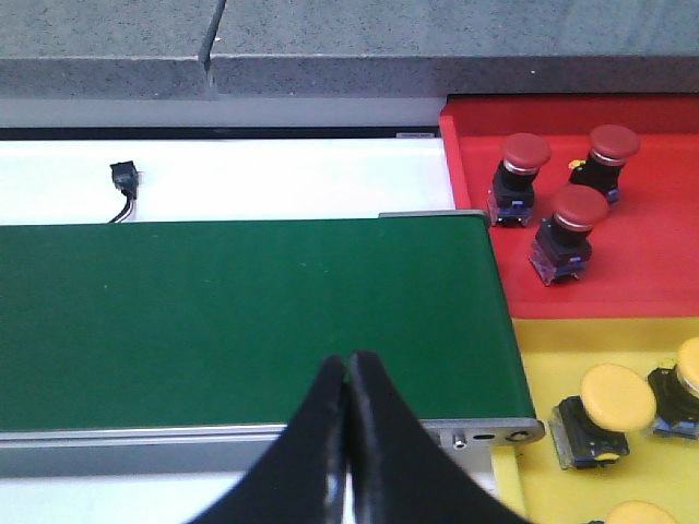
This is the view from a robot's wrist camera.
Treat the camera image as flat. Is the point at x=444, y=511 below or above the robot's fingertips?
below
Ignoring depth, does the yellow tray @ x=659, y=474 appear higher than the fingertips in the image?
no
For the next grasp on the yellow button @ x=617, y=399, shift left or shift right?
right
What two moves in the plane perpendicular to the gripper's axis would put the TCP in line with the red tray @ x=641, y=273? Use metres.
right: 0.228, down: 0.097
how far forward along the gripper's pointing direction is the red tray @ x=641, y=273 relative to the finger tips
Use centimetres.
29.9
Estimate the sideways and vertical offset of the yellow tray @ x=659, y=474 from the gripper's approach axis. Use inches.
right: 7.4, down: 6.9
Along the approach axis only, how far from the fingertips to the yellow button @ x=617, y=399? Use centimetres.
14.3
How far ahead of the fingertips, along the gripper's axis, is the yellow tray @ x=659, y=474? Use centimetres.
16.6
